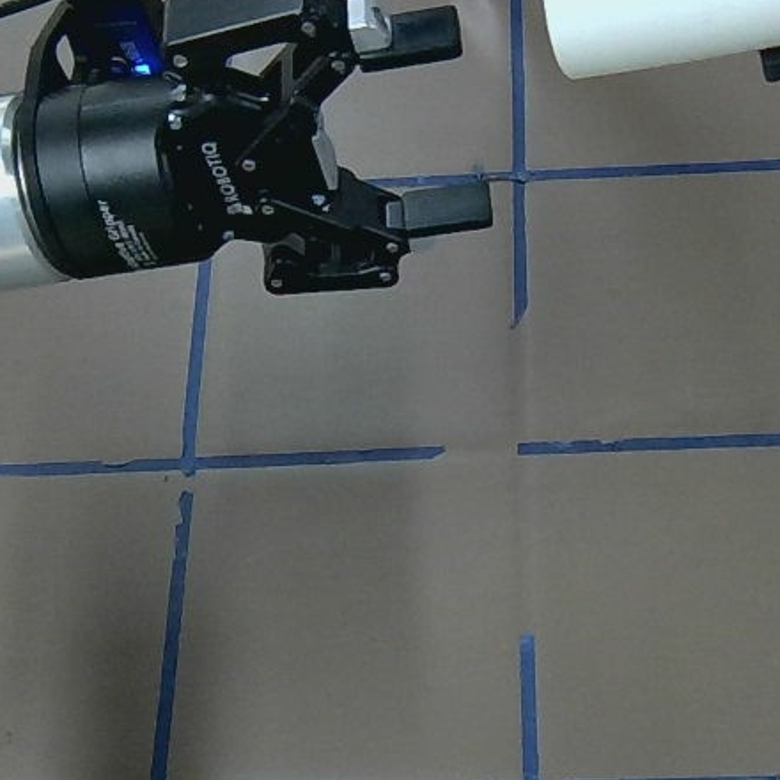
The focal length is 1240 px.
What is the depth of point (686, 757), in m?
0.790
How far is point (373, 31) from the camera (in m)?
0.442
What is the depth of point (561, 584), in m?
0.839
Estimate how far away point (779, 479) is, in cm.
86.5
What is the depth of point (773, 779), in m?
0.778
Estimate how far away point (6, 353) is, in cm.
94.2
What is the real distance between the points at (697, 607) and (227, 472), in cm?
34.7
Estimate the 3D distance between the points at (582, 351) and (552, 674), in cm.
24.3
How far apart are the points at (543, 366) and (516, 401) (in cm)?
3.4
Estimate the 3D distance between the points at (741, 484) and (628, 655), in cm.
14.8
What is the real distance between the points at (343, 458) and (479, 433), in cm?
10.0
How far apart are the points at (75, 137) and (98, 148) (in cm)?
1.0
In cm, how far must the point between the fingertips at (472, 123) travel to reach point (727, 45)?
12.0
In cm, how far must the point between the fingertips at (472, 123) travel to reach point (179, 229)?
12.2
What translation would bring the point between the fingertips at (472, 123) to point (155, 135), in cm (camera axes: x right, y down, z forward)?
-11.8, 1.3, -2.8
